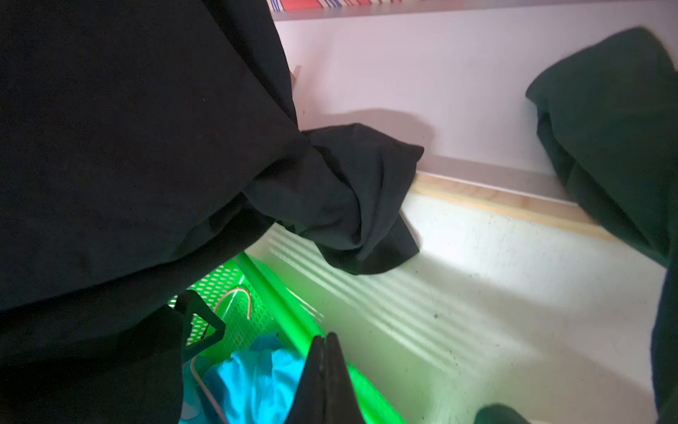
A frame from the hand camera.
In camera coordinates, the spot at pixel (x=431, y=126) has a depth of 29.8 centimetres.
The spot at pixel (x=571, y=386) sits 20.4 centimetres from the camera.
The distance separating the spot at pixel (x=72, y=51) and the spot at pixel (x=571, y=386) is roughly 42.7 centimetres.
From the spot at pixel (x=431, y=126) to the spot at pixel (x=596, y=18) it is 18.4 centimetres.
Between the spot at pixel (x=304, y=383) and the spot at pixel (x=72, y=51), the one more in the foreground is the spot at pixel (x=304, y=383).
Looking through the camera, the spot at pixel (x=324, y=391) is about 6.5 centimetres away.
